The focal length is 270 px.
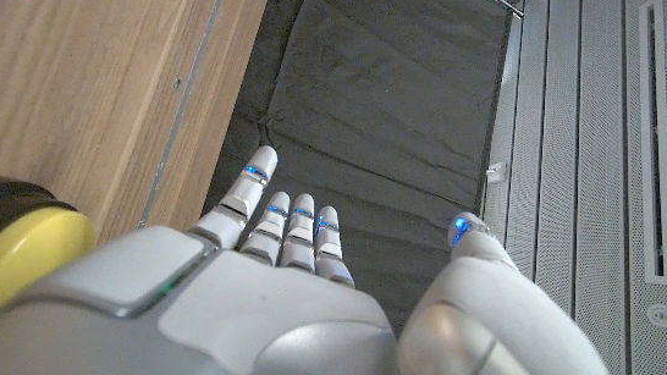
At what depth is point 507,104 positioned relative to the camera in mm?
1881

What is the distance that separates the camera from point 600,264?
3.688 feet

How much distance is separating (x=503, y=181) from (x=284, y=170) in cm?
164.8

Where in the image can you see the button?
(20, 251)

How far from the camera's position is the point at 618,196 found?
1.12 metres

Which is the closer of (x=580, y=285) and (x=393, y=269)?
(x=393, y=269)

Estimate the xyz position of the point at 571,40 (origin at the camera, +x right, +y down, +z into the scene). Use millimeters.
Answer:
(1390, -789, 1536)

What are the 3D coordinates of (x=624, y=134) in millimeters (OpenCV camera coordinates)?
(1321, -219, 1156)

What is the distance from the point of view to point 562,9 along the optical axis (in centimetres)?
163.9

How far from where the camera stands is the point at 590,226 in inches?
47.33

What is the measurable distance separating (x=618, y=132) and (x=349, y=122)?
1324 mm

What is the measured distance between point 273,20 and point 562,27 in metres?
1.83

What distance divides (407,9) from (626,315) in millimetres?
1375

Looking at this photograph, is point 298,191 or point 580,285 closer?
point 298,191

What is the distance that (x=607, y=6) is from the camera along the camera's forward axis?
1.37 m

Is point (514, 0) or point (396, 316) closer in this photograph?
point (396, 316)

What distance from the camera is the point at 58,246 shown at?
0.14 meters

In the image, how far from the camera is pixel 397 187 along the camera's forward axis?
0.85m
